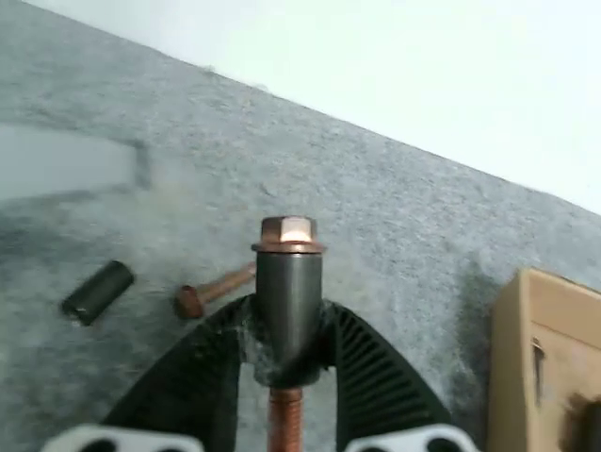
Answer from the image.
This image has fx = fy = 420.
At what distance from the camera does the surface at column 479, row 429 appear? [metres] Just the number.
0.22

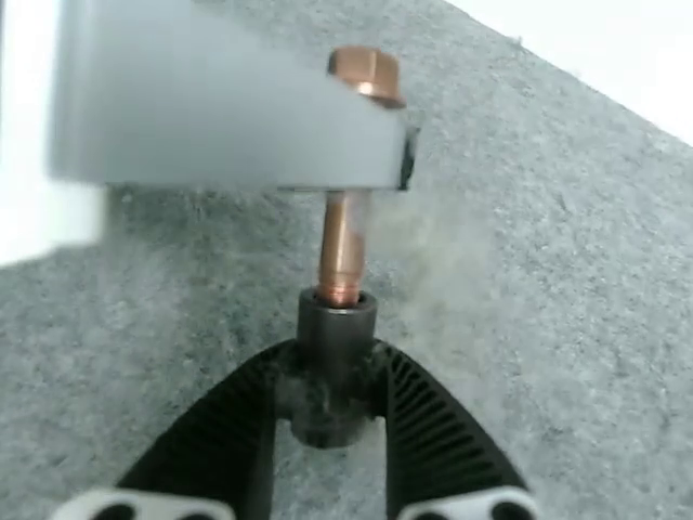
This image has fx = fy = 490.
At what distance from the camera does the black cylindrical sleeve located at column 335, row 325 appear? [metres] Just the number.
0.11

